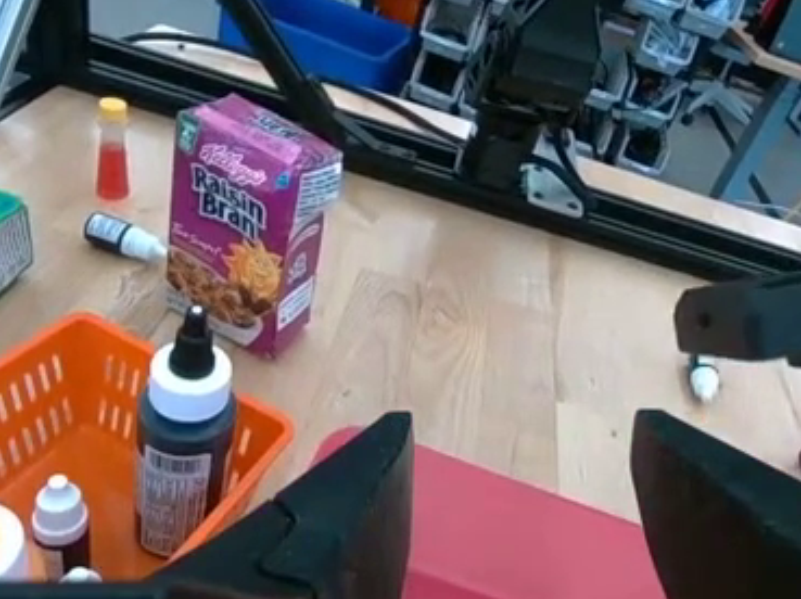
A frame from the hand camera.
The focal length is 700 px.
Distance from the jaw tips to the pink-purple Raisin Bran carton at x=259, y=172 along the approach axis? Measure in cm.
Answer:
23.5 centimetres
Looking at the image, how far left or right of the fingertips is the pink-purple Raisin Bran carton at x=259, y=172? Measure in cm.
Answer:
10.3 centimetres left
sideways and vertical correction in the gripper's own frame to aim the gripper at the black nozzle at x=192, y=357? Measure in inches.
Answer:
3.9 inches left / 1.5 inches down
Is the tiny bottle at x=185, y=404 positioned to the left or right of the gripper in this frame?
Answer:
left
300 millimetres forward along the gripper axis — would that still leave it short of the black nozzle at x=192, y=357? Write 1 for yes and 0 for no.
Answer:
0
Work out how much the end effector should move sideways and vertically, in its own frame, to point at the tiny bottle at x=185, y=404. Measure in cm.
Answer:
10.2 centimetres left / 5.5 centimetres down
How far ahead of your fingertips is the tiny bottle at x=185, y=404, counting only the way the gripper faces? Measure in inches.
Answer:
4.6 inches
